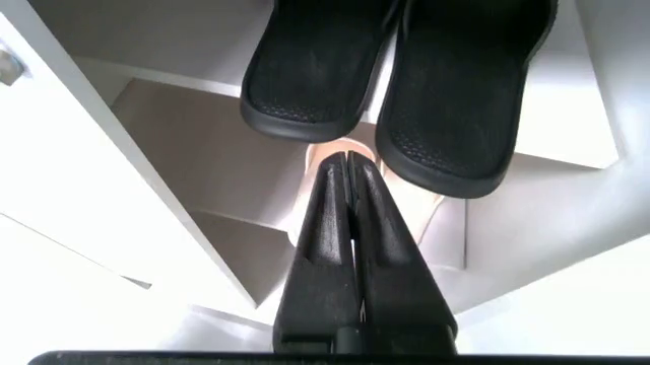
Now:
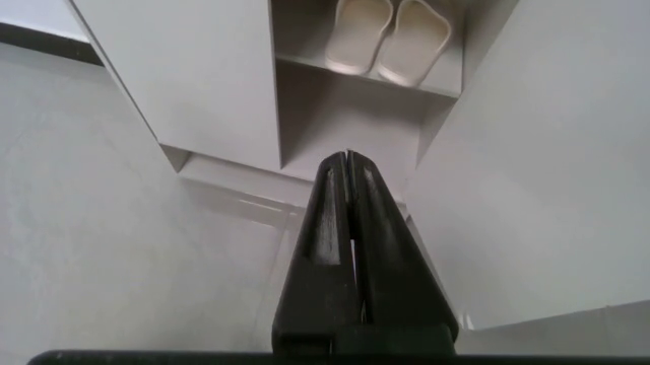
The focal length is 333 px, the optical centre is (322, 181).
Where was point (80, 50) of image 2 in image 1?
hidden
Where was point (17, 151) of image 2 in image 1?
out of view
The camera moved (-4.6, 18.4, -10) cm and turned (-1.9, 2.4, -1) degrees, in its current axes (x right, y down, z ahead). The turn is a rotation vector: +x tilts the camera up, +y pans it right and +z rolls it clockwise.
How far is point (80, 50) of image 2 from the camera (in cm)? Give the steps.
Same point in image 1: hidden, so can't triangulate
Depth by eye: about 89.4 cm
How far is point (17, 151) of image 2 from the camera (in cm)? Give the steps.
Same point in image 1: out of view, so can't triangulate
Depth by eye: about 80.8 cm
